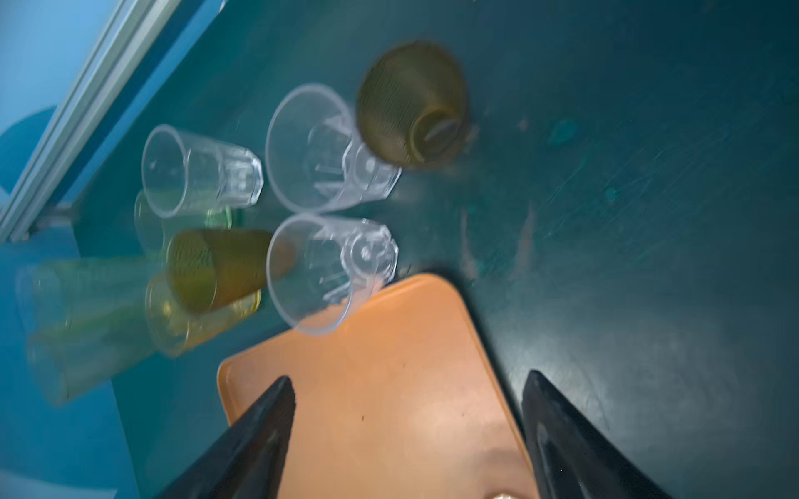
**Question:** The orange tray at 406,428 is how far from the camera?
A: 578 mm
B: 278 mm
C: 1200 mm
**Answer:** B

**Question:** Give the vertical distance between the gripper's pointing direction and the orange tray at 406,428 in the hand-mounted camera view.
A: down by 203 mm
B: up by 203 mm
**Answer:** A

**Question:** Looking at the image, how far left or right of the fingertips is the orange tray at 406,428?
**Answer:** right by 6 mm

